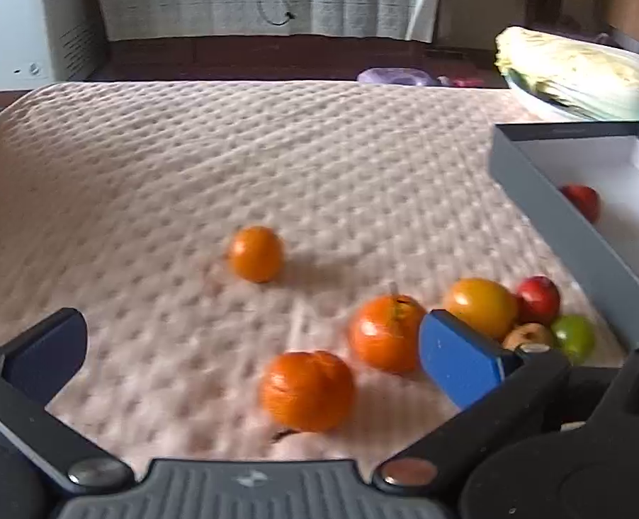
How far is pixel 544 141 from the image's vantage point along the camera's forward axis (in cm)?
41.8

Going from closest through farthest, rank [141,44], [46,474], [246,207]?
[46,474] < [246,207] < [141,44]

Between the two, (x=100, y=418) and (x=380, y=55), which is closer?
(x=100, y=418)

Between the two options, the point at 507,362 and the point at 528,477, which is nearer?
the point at 528,477

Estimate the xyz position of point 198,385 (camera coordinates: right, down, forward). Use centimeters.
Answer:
(-5.7, 6.2, 24.6)

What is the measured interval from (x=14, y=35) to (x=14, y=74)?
0.489 ft

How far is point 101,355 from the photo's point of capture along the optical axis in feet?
0.841

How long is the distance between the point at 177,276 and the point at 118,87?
35.9 cm

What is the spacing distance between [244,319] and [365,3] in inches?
64.87

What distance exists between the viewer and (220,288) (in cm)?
30.5

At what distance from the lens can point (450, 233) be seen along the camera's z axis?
1.173ft

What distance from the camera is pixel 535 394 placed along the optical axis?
0.273 ft

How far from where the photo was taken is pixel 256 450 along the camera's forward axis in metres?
0.221

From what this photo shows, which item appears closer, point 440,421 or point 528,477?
point 528,477

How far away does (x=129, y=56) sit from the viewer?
1.785 meters

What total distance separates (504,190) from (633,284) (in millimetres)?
169

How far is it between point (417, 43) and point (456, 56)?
374mm

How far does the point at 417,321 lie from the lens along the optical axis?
0.250m

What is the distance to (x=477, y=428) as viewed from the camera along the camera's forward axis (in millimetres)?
75

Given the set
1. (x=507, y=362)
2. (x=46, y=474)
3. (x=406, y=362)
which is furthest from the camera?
(x=406, y=362)

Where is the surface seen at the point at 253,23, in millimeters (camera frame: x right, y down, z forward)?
(-216, -815, 1695)

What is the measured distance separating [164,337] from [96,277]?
0.237 feet

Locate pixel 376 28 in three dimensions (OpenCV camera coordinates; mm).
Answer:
(214, -794, 1716)
